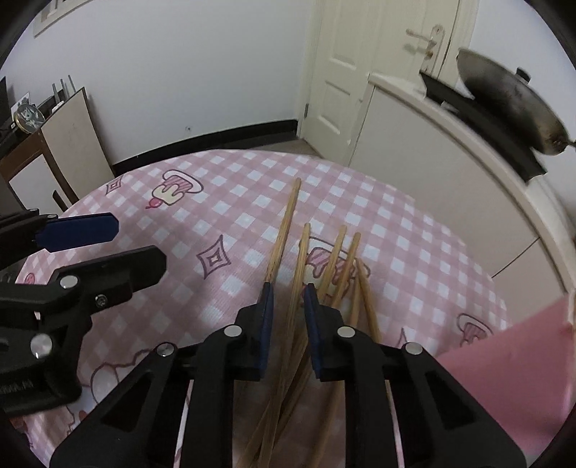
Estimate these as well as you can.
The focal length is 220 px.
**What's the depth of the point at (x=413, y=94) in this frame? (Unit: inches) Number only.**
11

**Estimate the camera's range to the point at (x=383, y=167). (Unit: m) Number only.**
0.39

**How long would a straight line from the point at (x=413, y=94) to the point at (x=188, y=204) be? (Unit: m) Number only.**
0.38

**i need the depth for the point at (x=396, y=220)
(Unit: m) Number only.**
0.18

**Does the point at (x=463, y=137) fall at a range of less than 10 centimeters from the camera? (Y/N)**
N

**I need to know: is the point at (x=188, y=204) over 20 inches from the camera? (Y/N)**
N

